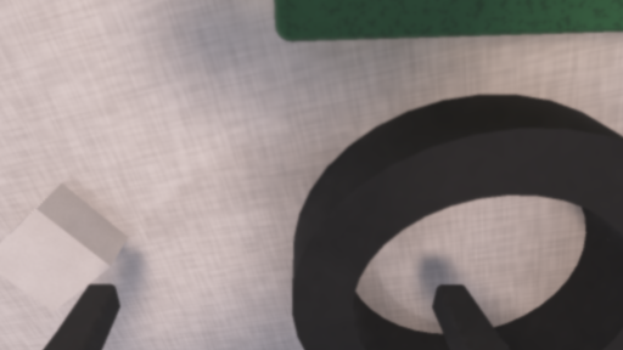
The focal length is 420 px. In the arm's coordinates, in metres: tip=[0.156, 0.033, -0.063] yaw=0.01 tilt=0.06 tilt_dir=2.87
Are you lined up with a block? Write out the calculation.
Block: at (57, 249)
Where the gripper would land: (279, 244)
Error right in the picture ≈ -0.069 m
Error up in the picture ≈ 0.007 m
Picture right, in the arm's axes = (cos(yaw), sin(yaw)) = (cos(0.01), sin(0.01)) = (1.000, 0.010)
Picture up, in the arm's axes = (-sin(yaw), cos(yaw)) = (-0.010, 1.000)
Move = error right × picture right + error up × picture up = -0.069 × (1.000, 0.010) + 0.007 × (-0.010, 1.000) = (-0.069, 0.006) m
Target = tip + move = (0.156, 0.033) + (-0.069, 0.006) = (0.087, 0.039) m
Length of the move = √((-0.069)² + 0.006²) = 0.069 m
Lined up (within 0.02 m)? 0.069 ≥ 0.02, so no
